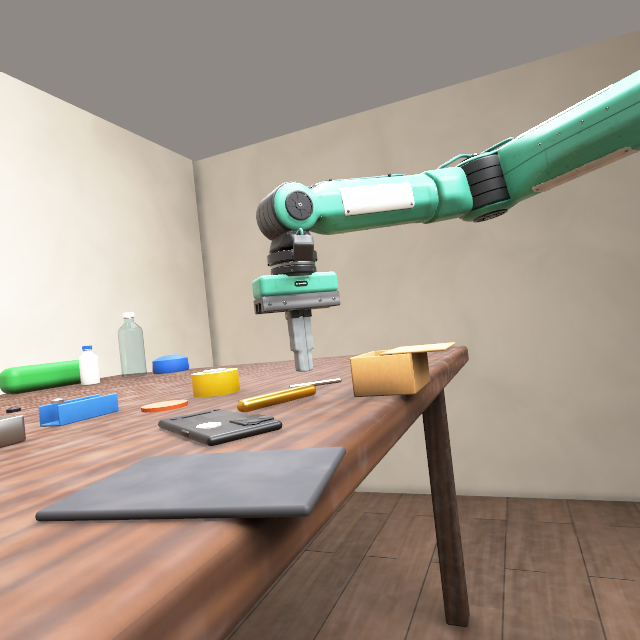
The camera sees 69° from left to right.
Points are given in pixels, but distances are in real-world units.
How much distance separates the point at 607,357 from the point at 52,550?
216.3 cm

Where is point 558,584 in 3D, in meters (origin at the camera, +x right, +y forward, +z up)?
(0.719, 1.396, -0.797)

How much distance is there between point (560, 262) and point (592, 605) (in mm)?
1285

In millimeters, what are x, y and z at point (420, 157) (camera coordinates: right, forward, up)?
(479, 2207, 774)

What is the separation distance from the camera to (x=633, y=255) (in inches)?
74.24

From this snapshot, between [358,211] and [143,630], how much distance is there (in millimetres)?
571

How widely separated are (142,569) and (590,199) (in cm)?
221.0

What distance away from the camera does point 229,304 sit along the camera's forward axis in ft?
8.655

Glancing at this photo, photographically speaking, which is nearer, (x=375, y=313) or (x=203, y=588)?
(x=203, y=588)

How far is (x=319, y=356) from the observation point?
2.430m

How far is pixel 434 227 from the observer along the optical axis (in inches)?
86.17

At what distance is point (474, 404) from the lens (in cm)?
213.6

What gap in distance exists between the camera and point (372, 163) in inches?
90.47

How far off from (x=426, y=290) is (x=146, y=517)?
207.0cm

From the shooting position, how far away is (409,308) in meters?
2.243

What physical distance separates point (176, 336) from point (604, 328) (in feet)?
6.512

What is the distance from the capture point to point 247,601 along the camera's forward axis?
0.738 ft

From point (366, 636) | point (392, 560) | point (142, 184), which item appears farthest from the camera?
point (142, 184)

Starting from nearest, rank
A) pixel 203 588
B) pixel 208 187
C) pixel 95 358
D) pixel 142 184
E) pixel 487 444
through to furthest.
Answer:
pixel 203 588
pixel 95 358
pixel 487 444
pixel 142 184
pixel 208 187

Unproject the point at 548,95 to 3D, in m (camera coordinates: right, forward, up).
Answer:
(0.983, 1.992, 0.965)

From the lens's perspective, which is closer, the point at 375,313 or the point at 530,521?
the point at 530,521

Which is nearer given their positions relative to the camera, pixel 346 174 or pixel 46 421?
pixel 46 421

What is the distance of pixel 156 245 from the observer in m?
2.335
